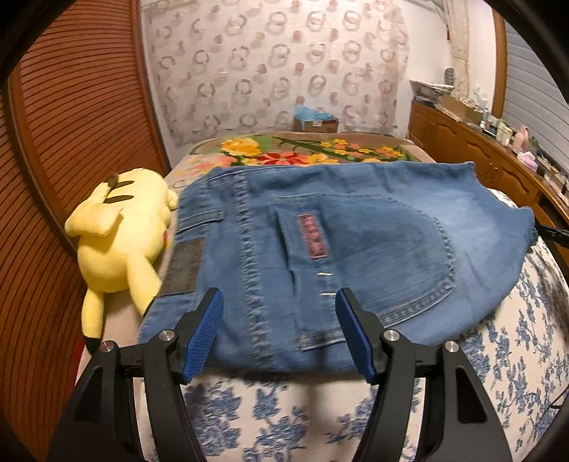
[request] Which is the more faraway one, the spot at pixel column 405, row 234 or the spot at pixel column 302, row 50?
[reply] The spot at pixel column 302, row 50
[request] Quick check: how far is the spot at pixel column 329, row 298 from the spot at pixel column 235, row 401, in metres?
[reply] 0.100 meters
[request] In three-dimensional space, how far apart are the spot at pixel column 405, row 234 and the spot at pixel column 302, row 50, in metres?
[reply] 1.836 meters
